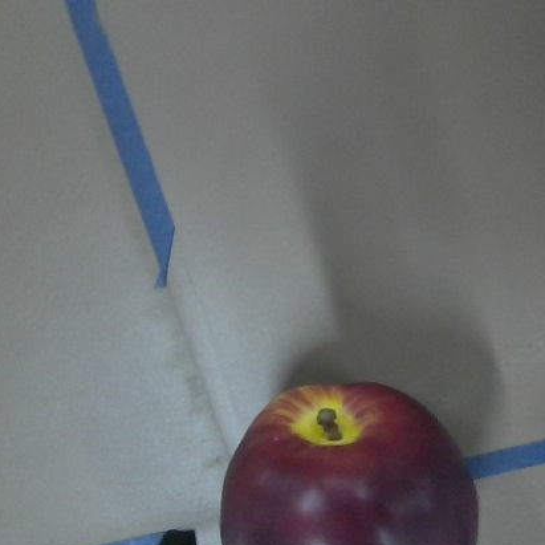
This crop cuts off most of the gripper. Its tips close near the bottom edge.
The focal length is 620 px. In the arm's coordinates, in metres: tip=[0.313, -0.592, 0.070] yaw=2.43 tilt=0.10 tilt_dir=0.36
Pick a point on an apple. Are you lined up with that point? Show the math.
Apple: pixel (349, 503)
Spot straight below the gripper: (380, 527)
Gap right in the image ≈ -0.008 m
Gap up in the image ≈ 0.006 m
Image right, in the arm's axes = (cos(yaw), sin(yaw)) = (cos(2.43), sin(2.43)) = (-0.757, 0.653)
Image up, in the arm's axes = (-sin(yaw), cos(yaw)) = (-0.653, -0.757)
Move = gap right · image right + gap up · image up = -0.008 · (-0.757, 0.653) + 0.006 · (-0.653, -0.757) = (0.002, -0.010) m
Target = tip + move = (0.313, -0.592) + (0.002, -0.010) = (0.315, -0.602) m
Distance to move = √(0.002² + (-0.010)²) = 0.010 m
Lined up (within 0.02 m)? 0.010 < 0.02, so yes
